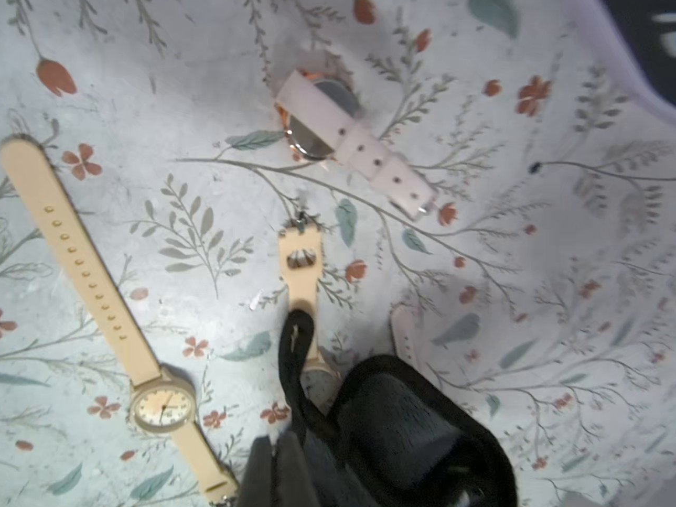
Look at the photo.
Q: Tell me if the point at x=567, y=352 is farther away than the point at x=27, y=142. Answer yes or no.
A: yes
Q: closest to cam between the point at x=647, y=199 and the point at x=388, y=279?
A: The point at x=388, y=279, by the look of it.
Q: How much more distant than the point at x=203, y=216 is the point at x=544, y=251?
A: Around 9.0 cm deeper.
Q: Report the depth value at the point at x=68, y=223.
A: 12.3 cm or so.
